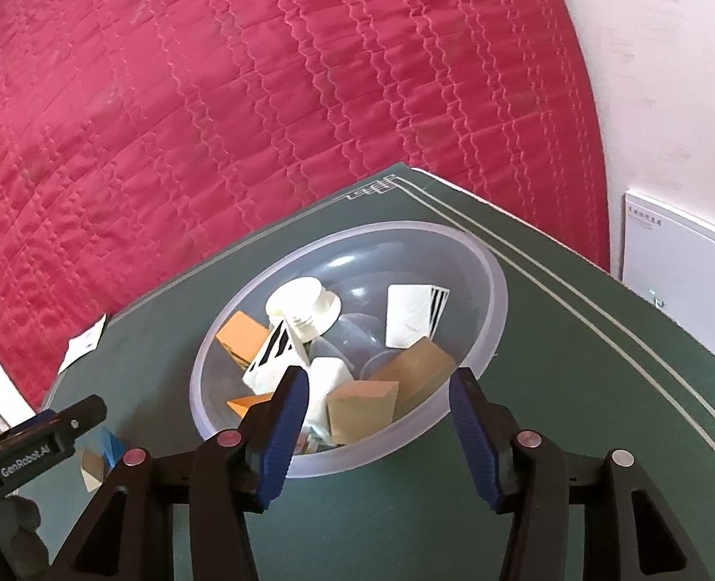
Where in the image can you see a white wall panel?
(686, 272)

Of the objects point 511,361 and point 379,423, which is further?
point 511,361

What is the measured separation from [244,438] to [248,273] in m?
0.36

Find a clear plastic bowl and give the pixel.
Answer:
(485, 266)

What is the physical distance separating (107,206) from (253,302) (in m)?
0.43

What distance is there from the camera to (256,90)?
440 millimetres

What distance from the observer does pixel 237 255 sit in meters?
0.49

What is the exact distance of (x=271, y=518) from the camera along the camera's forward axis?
147 millimetres

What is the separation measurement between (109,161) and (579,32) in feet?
3.21

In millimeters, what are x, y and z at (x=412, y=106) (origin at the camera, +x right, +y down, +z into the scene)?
(89, -309, 497)

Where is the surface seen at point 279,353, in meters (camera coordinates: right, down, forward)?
(-0.050, 0.040, 0.208)

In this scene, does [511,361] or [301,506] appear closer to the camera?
[301,506]

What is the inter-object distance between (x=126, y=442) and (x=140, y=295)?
38.8 cm

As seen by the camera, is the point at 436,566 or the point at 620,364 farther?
the point at 620,364

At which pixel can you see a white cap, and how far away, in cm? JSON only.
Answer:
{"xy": [304, 305], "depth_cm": 25.7}

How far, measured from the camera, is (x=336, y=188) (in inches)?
21.34

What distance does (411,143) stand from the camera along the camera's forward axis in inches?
20.71

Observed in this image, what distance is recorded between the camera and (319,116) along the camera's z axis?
482 mm

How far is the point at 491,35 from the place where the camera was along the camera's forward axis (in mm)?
441

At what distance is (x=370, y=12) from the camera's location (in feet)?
1.33
